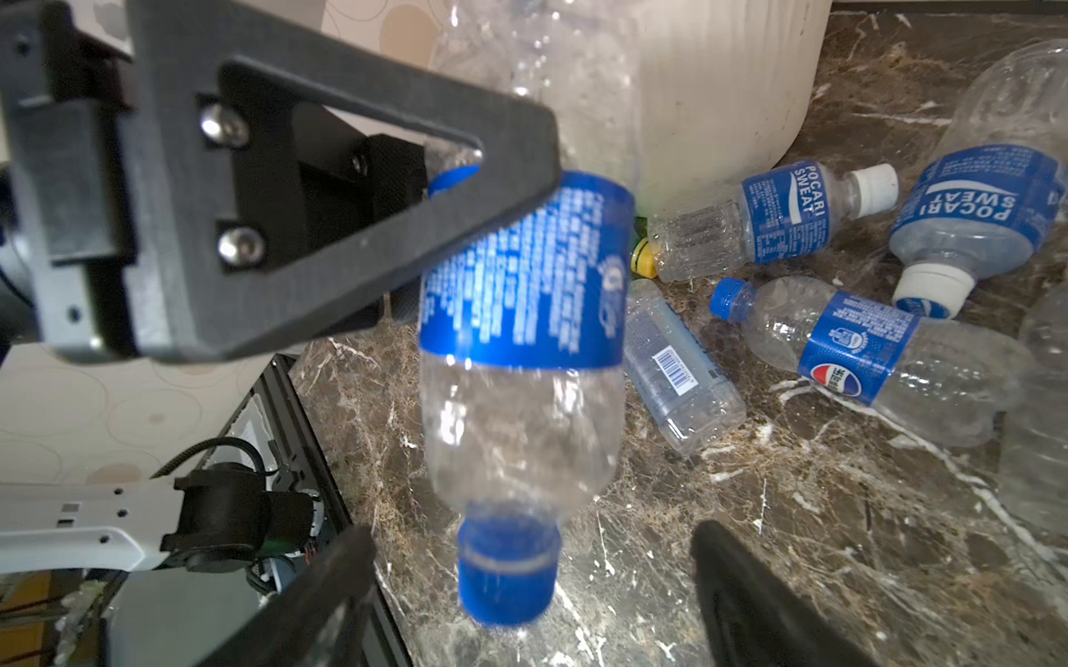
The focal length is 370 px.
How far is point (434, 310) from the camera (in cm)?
8.7
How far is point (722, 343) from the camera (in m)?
0.308
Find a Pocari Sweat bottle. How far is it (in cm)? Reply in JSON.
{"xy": [524, 302], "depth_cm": 7.9}
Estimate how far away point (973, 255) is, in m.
0.216
